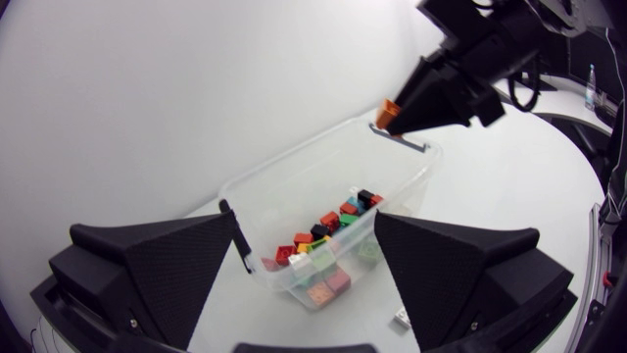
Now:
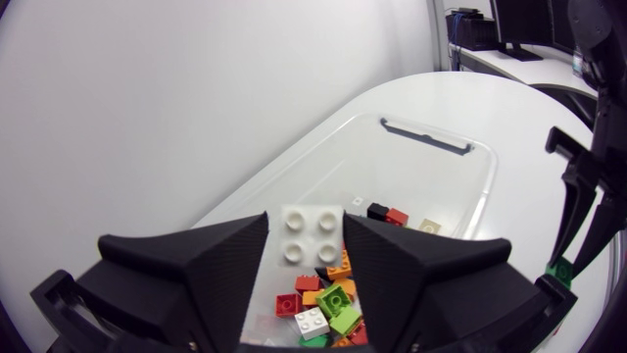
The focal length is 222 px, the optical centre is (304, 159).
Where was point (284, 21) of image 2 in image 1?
[314, 41]
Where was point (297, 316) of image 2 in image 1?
[291, 257]
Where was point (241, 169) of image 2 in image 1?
[266, 157]
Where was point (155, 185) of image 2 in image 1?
[195, 158]
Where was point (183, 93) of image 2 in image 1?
[229, 90]
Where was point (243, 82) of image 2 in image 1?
[276, 88]
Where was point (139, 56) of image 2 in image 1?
[197, 56]
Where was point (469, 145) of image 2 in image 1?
[425, 144]
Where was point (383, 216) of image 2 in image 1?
[369, 199]
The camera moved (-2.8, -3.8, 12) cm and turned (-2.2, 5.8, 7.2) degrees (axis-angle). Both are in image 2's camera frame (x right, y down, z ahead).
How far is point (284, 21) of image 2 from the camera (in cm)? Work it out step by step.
Match in image 1: (314, 41)
Lens distortion: too large to triangulate
Depth by eye ≈ 48.6 cm
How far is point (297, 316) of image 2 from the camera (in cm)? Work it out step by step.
Match in image 1: (291, 257)
Lens distortion: too large to triangulate
Depth by eye ≈ 21.4 cm
